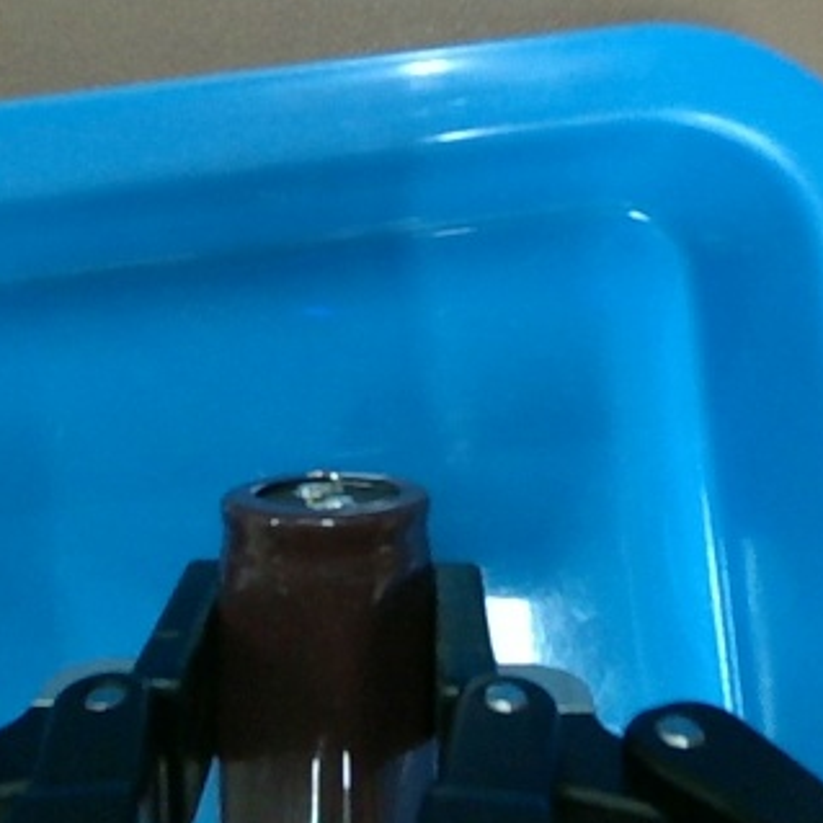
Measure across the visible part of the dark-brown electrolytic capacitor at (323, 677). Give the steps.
True size ~ 2.8 cm
Opposite edges: (218, 677), (434, 677)
Apparent size = 434 - 218 = 216 px
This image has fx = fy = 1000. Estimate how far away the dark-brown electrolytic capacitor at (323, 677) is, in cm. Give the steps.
Depth = focal length * true size / apparent size = 1000 * 2.8 / 216 = 13.0 cm
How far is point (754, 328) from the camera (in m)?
0.155
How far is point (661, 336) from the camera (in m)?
0.167
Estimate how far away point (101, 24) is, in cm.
16.4
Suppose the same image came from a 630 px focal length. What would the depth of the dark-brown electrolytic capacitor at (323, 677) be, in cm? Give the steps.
Depth = focal length * true size / apparent size = 630 * 2.8 / 216 = 8.2 cm
